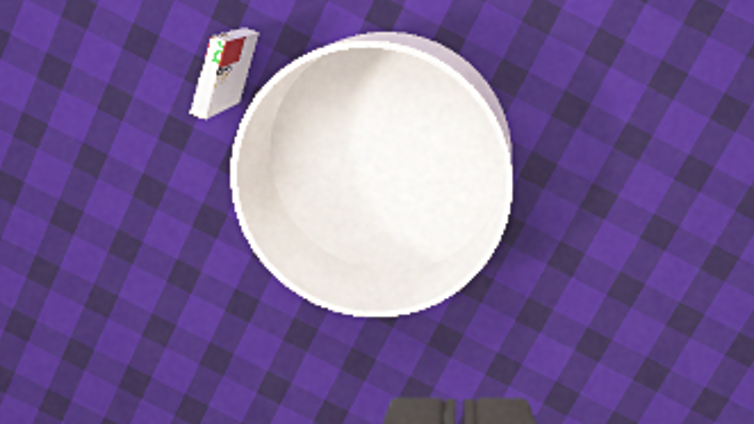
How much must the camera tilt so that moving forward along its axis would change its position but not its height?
72°.
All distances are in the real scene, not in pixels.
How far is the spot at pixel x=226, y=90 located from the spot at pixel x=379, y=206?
0.110 m.
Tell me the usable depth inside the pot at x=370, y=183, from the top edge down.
0.063 m.
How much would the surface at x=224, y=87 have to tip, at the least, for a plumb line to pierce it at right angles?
89°.
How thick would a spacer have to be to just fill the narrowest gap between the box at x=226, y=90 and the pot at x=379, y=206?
0.020 m.
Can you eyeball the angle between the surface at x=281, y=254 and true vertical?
1°.
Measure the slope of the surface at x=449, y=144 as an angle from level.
0°.
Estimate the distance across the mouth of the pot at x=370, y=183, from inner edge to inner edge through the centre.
0.139 m.
